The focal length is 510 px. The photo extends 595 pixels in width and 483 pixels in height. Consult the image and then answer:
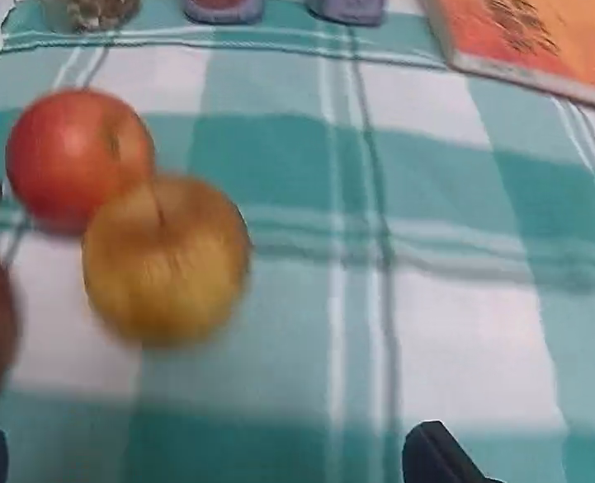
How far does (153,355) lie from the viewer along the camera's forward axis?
19.2 centimetres

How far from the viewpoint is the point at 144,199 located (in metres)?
0.177

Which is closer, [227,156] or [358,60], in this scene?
[227,156]

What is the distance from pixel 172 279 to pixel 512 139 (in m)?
0.244

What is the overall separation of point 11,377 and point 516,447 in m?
0.210

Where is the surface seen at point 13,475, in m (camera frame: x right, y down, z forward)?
(-0.104, 0.088, 0.153)

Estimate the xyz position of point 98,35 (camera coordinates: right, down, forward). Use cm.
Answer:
(-14.4, -16.2, 34.4)

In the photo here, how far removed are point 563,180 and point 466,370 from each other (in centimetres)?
15.8

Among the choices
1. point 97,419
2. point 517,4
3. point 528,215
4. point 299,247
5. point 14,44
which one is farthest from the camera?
point 517,4

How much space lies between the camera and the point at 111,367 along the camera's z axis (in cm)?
18.7

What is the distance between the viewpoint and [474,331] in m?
0.215

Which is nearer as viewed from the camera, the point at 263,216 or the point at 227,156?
the point at 263,216

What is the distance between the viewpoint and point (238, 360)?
0.196 m

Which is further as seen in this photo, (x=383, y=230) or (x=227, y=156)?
(x=227, y=156)

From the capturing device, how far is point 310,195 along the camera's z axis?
25.4cm

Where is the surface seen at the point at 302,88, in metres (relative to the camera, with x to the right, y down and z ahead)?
(0.005, -0.096, 0.312)

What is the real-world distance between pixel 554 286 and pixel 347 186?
4.70 inches

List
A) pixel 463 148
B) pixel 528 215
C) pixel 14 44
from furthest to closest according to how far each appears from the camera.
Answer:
pixel 14 44 → pixel 463 148 → pixel 528 215

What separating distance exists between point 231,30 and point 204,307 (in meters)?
0.256

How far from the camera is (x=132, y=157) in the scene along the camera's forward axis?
20.0 cm

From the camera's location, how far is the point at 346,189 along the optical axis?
0.260 m

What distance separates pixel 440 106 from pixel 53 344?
26.6cm

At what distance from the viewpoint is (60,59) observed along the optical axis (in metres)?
0.320
